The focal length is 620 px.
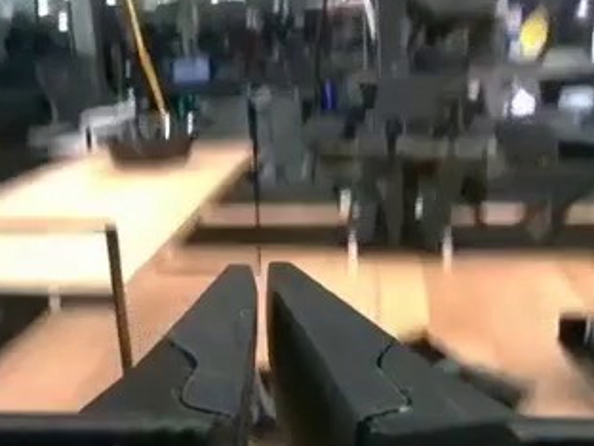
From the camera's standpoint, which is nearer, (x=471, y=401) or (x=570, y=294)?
(x=471, y=401)

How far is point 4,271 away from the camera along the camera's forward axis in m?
0.339

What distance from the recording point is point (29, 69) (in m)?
3.439

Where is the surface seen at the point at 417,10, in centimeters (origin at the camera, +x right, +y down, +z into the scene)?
(8.4, -15.0, 44.3)

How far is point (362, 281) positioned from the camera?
2.293ft

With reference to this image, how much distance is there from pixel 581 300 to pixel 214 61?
320.8 centimetres

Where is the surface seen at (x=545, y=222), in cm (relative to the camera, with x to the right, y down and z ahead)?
(29.1, -0.3, 78.5)

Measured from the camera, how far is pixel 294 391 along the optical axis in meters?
0.085

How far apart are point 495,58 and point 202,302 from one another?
41.0 centimetres

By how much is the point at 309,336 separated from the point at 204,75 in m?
3.670

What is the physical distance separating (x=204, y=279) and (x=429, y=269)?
254 millimetres

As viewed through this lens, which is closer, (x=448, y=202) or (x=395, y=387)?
(x=395, y=387)

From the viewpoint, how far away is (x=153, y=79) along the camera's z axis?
353.2 cm

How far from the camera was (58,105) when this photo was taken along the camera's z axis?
3.295m

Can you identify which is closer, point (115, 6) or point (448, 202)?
point (448, 202)

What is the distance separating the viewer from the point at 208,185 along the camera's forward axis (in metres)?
0.522

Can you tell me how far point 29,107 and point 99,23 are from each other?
1.013m

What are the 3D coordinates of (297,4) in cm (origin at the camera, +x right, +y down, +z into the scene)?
(0.0, -127.1, 355.8)

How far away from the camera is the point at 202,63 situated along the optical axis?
3.573 metres

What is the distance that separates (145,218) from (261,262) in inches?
13.53

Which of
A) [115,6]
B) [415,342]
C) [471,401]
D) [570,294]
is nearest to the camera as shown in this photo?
[471,401]

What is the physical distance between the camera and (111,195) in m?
0.500

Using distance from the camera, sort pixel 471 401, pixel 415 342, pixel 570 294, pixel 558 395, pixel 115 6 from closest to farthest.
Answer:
1. pixel 471 401
2. pixel 558 395
3. pixel 415 342
4. pixel 570 294
5. pixel 115 6
